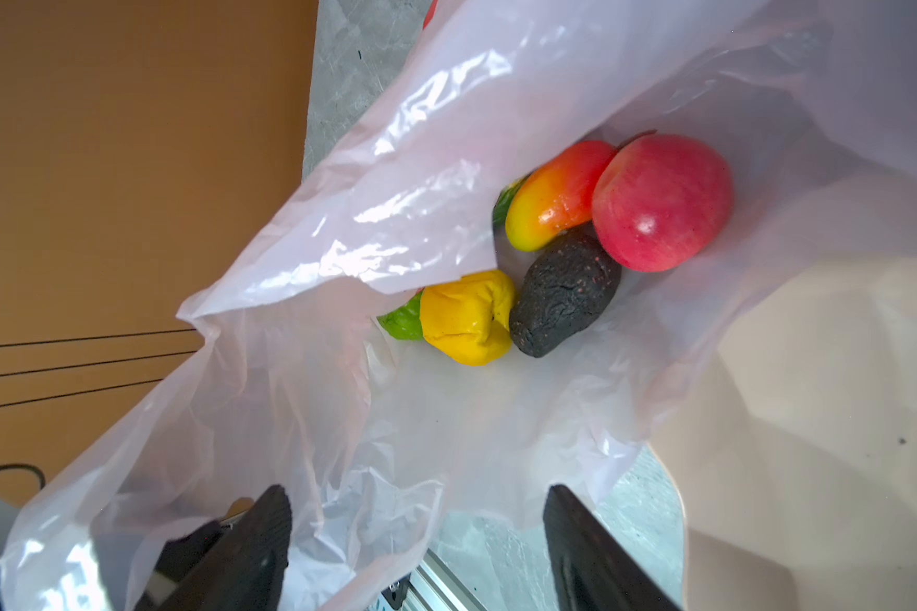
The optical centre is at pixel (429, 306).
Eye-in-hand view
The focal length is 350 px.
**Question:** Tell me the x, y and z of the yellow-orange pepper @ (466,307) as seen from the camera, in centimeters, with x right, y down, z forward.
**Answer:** [3.2, 0.3, 25.0]

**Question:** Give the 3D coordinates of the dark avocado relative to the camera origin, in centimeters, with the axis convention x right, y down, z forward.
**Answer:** [9.1, -1.5, 20.9]

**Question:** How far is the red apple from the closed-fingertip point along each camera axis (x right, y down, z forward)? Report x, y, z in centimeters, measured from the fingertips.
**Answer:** [11.2, -9.1, 6.8]

